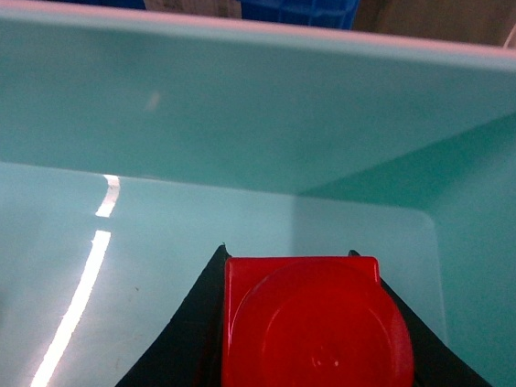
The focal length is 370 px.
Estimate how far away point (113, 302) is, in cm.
16.8
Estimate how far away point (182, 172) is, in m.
0.18
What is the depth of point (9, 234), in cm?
18.2
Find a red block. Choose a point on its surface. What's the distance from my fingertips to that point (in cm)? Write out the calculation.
Where the fingertips would meet: pixel (285, 259), depth ~ 10.1 cm
Red block: pixel (314, 323), depth ~ 6.3 cm
Forward = object depth - fingertip depth = 6.3 - 10.1 = -3.8 cm
Right of the fingertips ~ 0.2 cm
Down from the fingertips ~ 0.2 cm
Distance = sqrt(forward**2 + right**2 + down**2) = sqrt((-3.8)**2 + 0.2**2 + 0.2**2) = 3.8 cm
